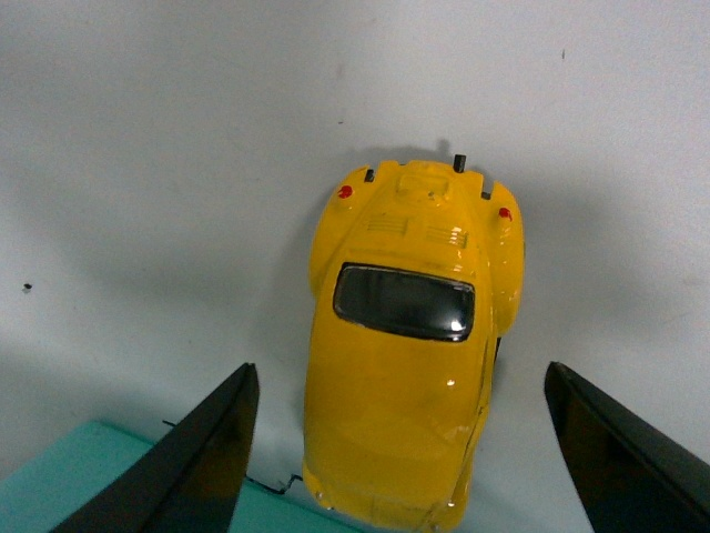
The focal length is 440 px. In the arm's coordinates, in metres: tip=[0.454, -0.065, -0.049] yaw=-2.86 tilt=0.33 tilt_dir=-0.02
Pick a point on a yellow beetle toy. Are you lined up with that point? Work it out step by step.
Yellow beetle toy: at (404, 355)
Going straight down, the gripper lands at: (393, 366)
Error right in the image ≈ 0.005 m
Error up in the image ≈ 0.014 m
Image right, in the arm's axes = (cos(yaw), sin(yaw)) = (cos(-2.86), sin(-2.86)) = (-0.961, -0.278)
Image up, in the arm's axes = (-sin(yaw), cos(yaw)) = (0.278, -0.961)
Move = error right * image right + error up * image up = 0.005 * (-0.961, -0.278) + 0.014 * (0.278, -0.961) = (-0.001, -0.015) m
Target = tip + move = (0.454, -0.065) + (-0.001, -0.015) = (0.453, -0.080) m
Length of the move = sqrt((-0.001)^2 + (-0.015)^2) = 0.015 m
Lined up (within 0.02 m)? 0.015 < 0.02, so yes
